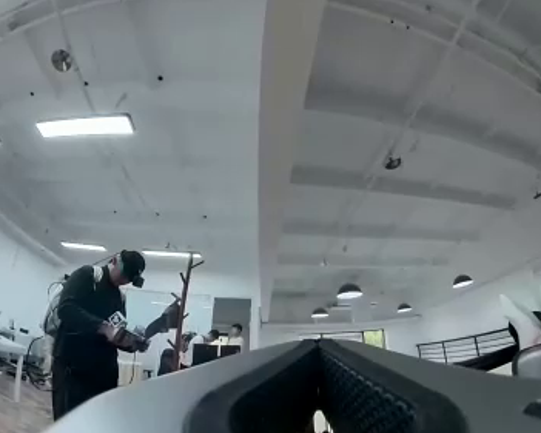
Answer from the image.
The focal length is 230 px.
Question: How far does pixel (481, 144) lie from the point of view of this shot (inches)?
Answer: Approx. 104 inches

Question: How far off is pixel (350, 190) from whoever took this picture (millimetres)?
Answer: Approx. 4134 millimetres

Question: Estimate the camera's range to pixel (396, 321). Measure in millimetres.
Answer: Approx. 6968 millimetres

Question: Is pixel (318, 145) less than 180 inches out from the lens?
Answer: Yep

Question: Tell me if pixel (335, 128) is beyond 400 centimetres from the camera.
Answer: Nope

